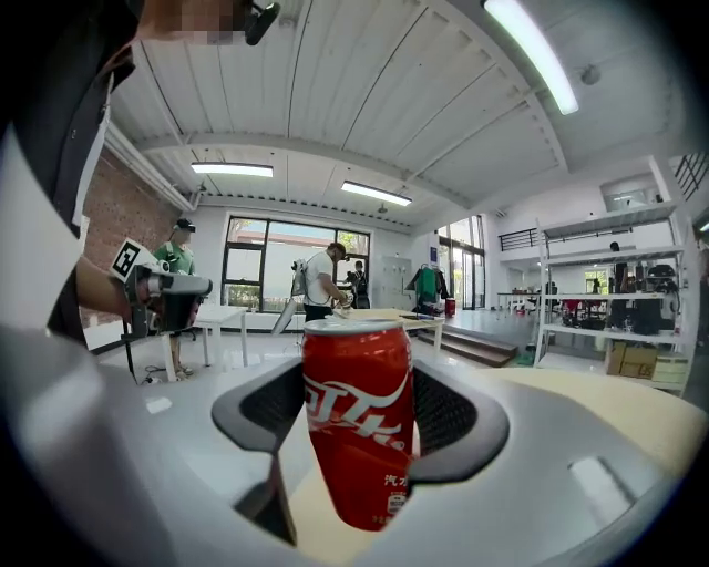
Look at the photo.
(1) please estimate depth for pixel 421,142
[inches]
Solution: 65.3 in
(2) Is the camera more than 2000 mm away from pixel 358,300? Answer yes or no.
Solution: yes
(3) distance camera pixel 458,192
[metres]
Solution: 2.606 m
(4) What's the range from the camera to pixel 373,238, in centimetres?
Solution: 417.9 cm
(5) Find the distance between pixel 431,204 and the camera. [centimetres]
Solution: 319.9 cm
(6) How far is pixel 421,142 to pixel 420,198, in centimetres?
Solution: 144.4 cm
